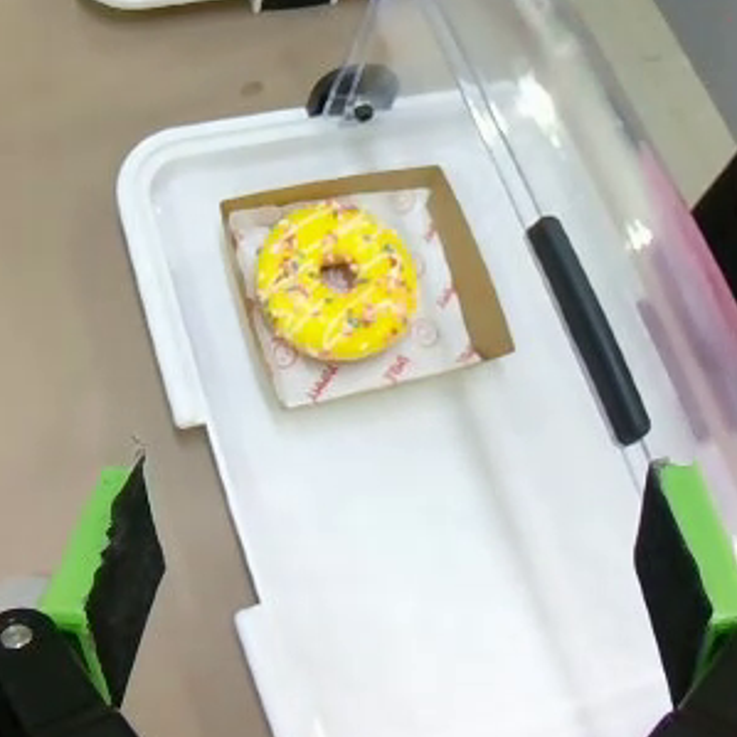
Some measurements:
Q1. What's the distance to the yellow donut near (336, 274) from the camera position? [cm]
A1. 50 cm.

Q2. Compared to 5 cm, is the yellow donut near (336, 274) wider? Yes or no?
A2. Yes.

